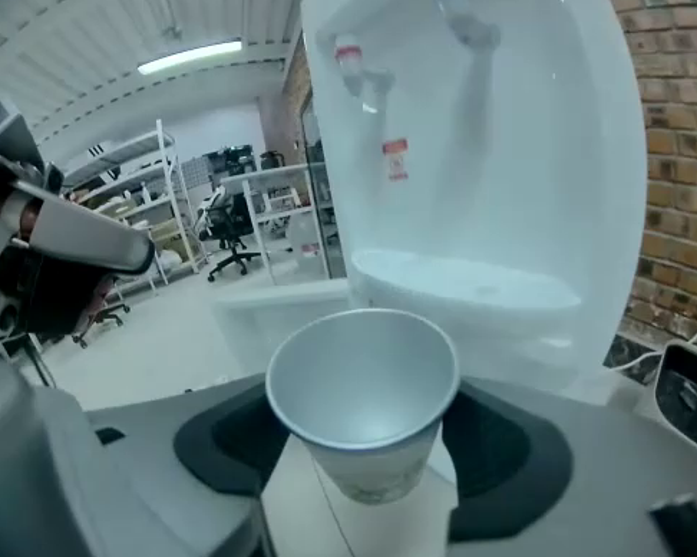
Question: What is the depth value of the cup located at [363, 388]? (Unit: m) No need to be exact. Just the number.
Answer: 0.10

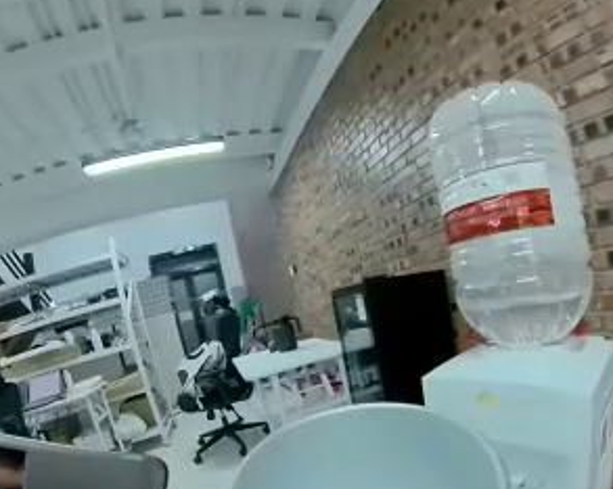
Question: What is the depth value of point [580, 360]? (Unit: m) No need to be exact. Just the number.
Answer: 0.33

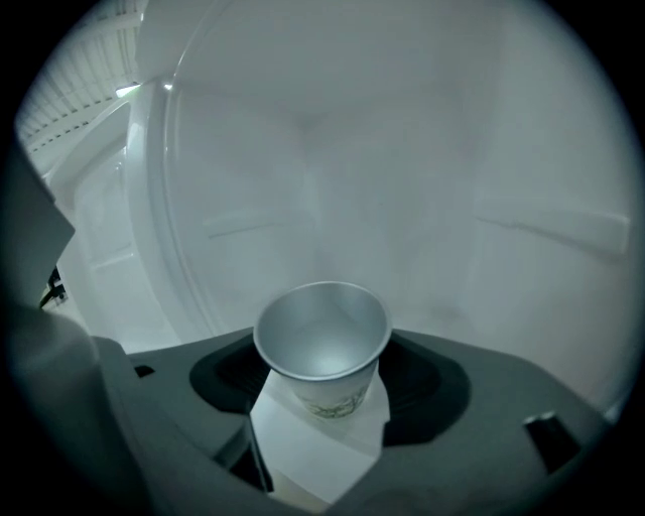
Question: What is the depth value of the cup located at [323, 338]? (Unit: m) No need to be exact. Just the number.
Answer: 0.10

